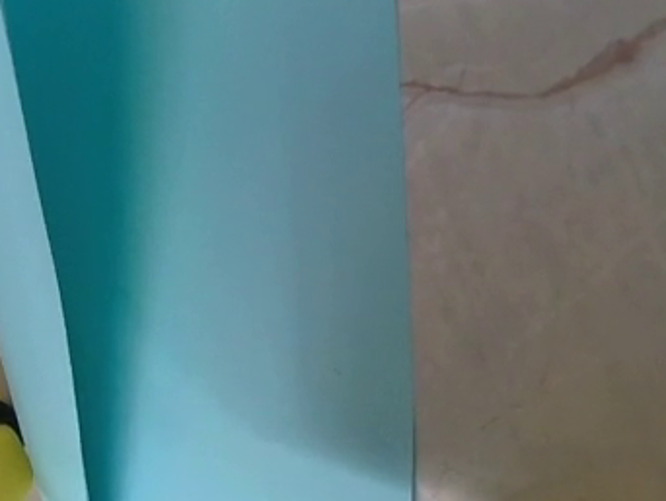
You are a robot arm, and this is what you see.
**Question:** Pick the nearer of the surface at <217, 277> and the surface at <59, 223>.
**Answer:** the surface at <217, 277>

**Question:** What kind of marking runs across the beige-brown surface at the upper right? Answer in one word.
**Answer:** Vein

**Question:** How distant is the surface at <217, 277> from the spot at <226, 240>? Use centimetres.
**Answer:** 0.7 cm

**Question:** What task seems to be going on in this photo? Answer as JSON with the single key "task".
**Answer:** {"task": "folding a sheet of paper"}

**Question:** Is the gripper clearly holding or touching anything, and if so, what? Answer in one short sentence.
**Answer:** No clear grip or contact can be seen in this view.

